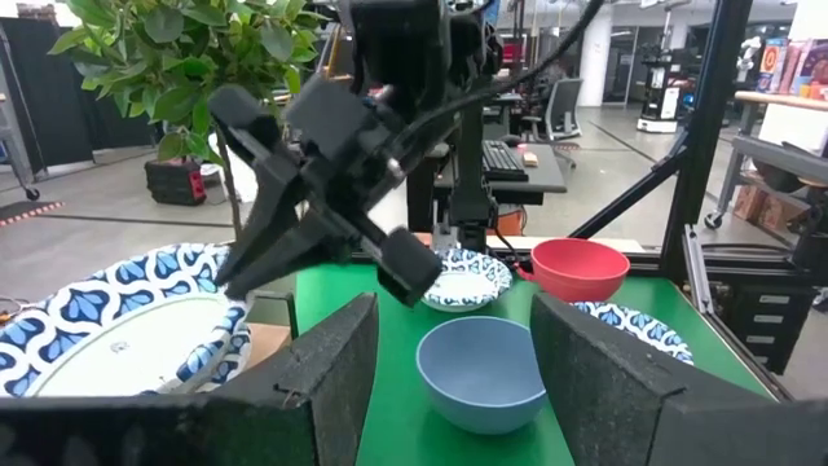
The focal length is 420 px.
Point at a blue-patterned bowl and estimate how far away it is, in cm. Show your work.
Location: (628, 319)
Edges: (593, 302), (690, 351)
Span in the image = √((690 − 593)² + (351 − 302)²) = 109 px
Real span ≈ 13.5 cm
Distance = focal length × real span / span in the image = 420 × 13.5 / 109 = 52.0 cm
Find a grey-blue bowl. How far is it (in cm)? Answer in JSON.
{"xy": [475, 351], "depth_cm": 52.4}
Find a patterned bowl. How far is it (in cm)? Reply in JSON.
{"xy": [56, 334], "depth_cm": 30.2}
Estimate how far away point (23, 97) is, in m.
3.970
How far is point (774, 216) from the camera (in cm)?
314.5
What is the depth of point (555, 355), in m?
0.091
